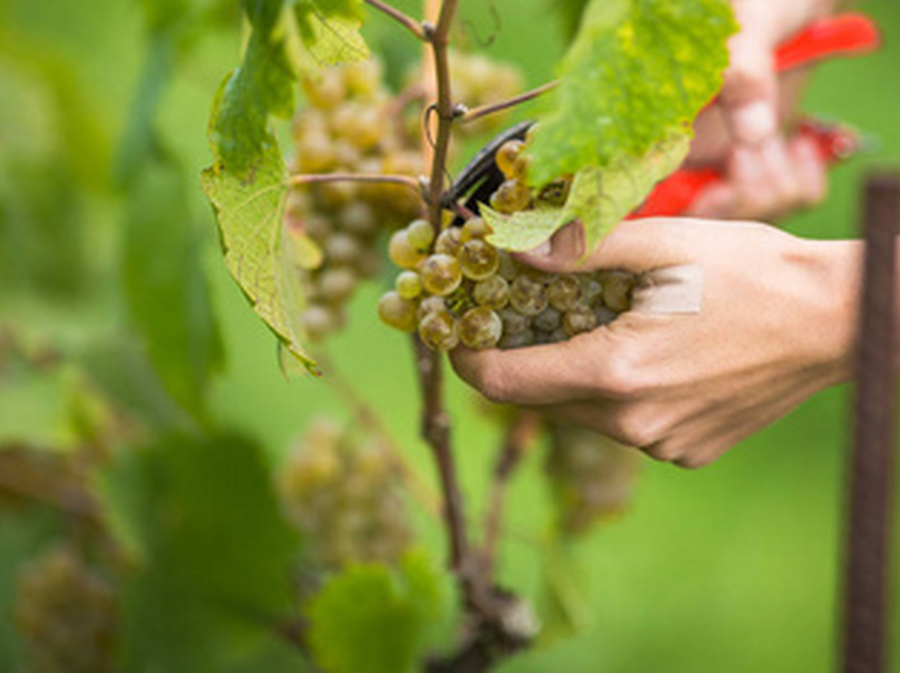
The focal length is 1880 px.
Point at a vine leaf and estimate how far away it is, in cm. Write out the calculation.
Location: (259, 241)
Opposite edges: (242, 173), (310, 368)
Size in pixels = sqrt((310 - 242)**2 + (368 - 173)**2) = 207 px
Real size ~ 7.6 cm
Distance from the camera = focal length * real size / size in pixels = 1880 * 7.6 / 207 = 69.0 cm
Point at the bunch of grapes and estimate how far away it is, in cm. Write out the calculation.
Location: (348, 204)
Opposite edges: (333, 330), (362, 61)
Size in pixels = sqrt((362 - 333)**2 + (330 - 61)**2) = 271 px
Real size ~ 12.0 cm
Distance from the camera = focal length * real size / size in pixels = 1880 * 12.0 / 271 = 83.2 cm
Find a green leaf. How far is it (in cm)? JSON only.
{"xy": [646, 38], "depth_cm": 64.1}
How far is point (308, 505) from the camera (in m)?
0.97
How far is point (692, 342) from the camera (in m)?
0.69
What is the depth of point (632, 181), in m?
0.66
